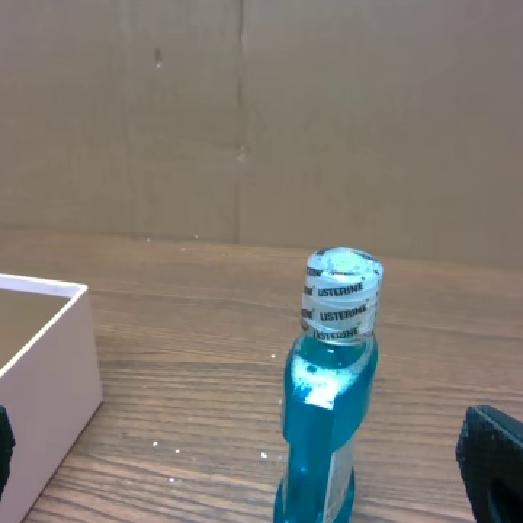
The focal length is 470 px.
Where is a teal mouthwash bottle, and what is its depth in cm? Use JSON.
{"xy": [334, 350], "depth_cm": 19.3}
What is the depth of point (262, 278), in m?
0.55
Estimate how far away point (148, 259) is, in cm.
59.8
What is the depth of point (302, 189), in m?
0.59
